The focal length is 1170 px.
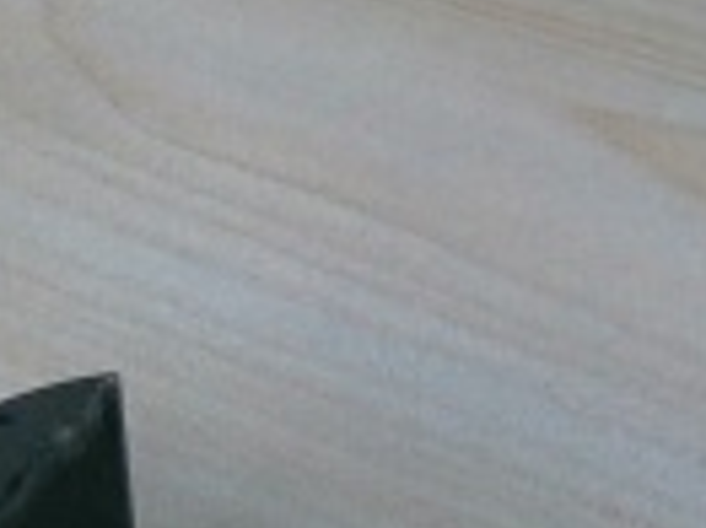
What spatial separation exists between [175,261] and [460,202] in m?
0.03

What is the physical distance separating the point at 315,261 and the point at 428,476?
2.8cm

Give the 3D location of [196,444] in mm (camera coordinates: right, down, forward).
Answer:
(-15, 18, 114)

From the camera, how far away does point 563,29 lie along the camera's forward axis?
140 mm

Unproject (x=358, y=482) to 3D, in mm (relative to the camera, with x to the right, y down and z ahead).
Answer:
(1, 21, 110)

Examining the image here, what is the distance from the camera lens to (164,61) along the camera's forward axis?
14.2cm

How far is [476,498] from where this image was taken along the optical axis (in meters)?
0.11

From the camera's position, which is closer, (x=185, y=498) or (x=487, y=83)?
(x=185, y=498)

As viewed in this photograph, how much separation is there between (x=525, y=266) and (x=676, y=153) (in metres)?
0.02

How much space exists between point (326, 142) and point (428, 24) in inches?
0.82

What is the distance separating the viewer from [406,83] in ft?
0.45

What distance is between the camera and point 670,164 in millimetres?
127

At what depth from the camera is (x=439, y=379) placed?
0.378 ft

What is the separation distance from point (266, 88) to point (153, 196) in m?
0.02

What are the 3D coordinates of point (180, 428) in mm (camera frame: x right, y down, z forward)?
(-16, 16, 115)

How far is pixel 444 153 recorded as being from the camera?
131 mm

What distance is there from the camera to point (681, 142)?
0.13 metres

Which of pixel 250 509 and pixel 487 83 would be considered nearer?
pixel 250 509

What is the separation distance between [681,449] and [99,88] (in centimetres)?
7.8

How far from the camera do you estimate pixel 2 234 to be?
13.0 centimetres
